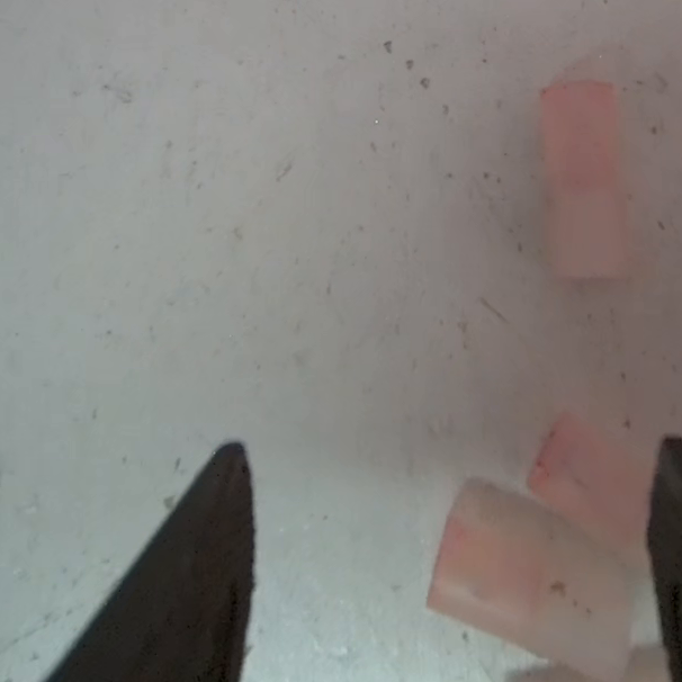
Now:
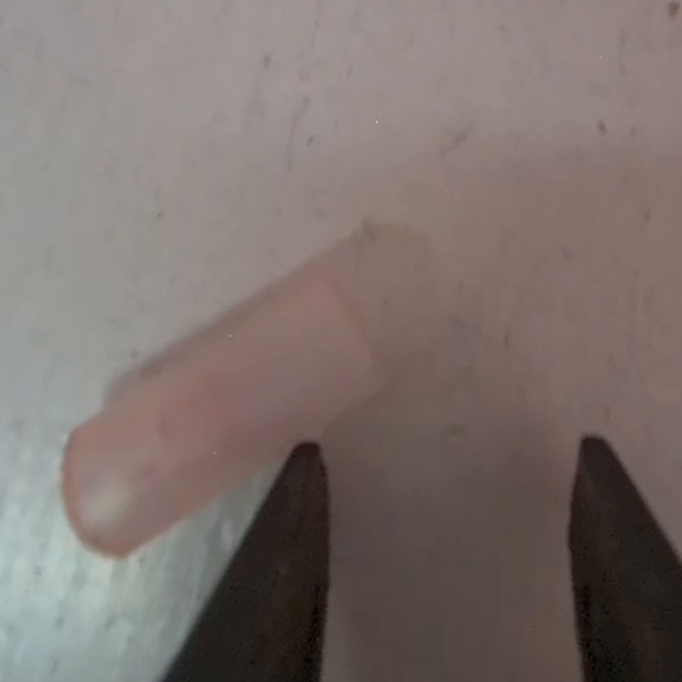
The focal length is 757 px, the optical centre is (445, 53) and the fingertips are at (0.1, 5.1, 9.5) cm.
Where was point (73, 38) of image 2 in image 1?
[61, 152]
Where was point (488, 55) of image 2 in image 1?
[299, 115]
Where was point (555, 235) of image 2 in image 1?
[351, 219]
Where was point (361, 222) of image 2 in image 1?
[232, 232]
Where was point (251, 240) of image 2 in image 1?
[169, 255]
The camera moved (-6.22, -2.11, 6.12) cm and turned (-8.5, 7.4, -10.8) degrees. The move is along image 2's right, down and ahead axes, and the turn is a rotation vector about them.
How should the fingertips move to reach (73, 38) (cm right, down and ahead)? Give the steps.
In image 1: (61, 152)
Lens distortion: small
With the camera's turn undone = (61, 152) rotated by (8.5, -7.4, 10.8) degrees = (-72, -46)
Disparity in x = -72 − 73 = -145 px
Pixels from centre = -72 − 445 = -517 px
Depth = (focal length × move right − pixels from centre × move ahead) / disparity = (757 × (-6.22) − (-517) × 6.12) / (-145) = (-4708.54 − (-3164.04)) / (-145) = -1544.5 / (-145) = 10.7 cm
Right of the camera = (x − centre x) × depth / focal length = (73 − 445) × 10.7 / 757 = -5.3 cm
Down from the camera = (y − centre y) × depth / focal length = (38 − 53) × 10.7 / 757 = -0.2 cm
From the fingertips = (right, down, depth) − fingertips = (-5.3, -0.2, 10.7) − (0.1, 5.1, 9.5) = (-5.4, -5.3, 1.2) cm
Would the fingertips close on that exact spot? no
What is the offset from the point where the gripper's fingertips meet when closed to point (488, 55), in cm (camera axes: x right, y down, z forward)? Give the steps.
In image 1: (299, 115)
Lens distortion: small
With the camera's turn undone = (299, 115) rotated by (8.5, -7.4, 10.8) degrees = (196, -36)
Disparity in x = 196 − 488 = -292 px
Pixels from centre = 196 − 445 = -249 px
Depth = (focal length × move right − pixels from centre × move ahead) / disparity = (757 × (-6.22) − (-249) × 6.12) / (-292) = (-4708.54 − (-1523.88)) / (-292) = -3184.66 / (-292) = 10.9 cm
Right of the camera = (x − centre x) × depth / focal length = (488 − 445) × 10.9 / 757 = 0.6 cm
Down from the camera = (y − centre y) × depth / focal length = (55 − 53) × 10.9 / 757 = 0.0 cm
From the fingertips = (right, down, depth) − fingertips = (0.6, 0.0, 10.9) − (0.1, 5.1, 9.5) = (0.5, -5.1, 1.4) cm
Would the fingertips close on that exact spot? no
